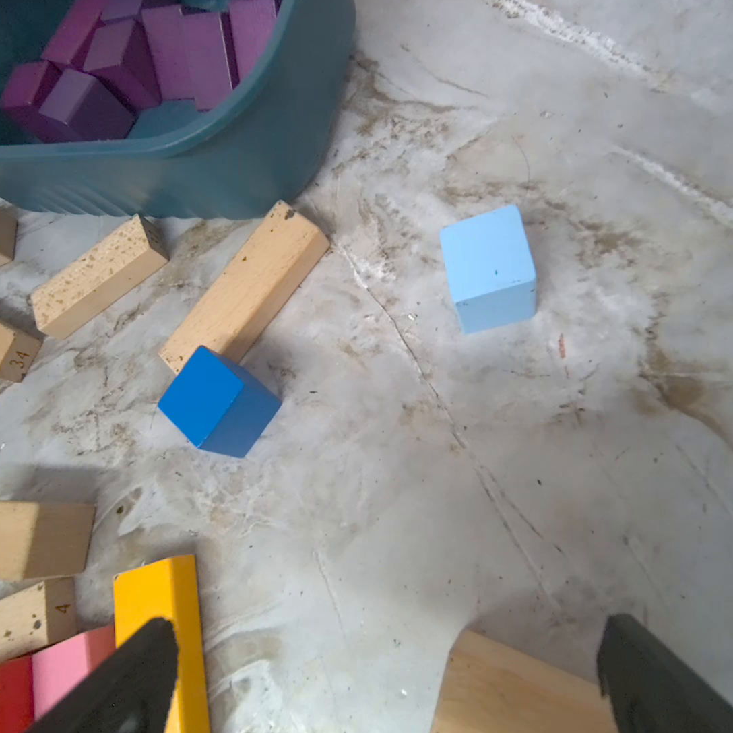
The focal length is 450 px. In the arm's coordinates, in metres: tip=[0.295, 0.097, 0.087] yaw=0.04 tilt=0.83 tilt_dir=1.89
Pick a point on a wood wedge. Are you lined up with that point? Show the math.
Wood wedge: pixel (508, 703)
Going straight down, the gripper lands at: (452, 604)
Gap right in the picture ≈ 0.020 m
Gap up in the picture ≈ -0.020 m
Picture right, in the arm's axes = (cos(yaw), sin(yaw)) = (cos(0.04), sin(0.04)) = (0.999, 0.040)
Picture up, in the arm's axes = (-sin(yaw), cos(yaw)) = (-0.040, 0.999)
Move = gap right * picture right + gap up * picture up = 0.020 * (0.999, 0.040) + (-0.020) * (-0.040, 0.999) = (0.021, -0.019) m
New position = tip + move = (0.295, 0.097) + (0.021, -0.019) = (0.316, 0.078) m
Distance to move = sqrt(0.021^2 + (-0.019)^2) = 0.028 m
Lined up (within 0.02 m)? 0.028 >= 0.02, so no
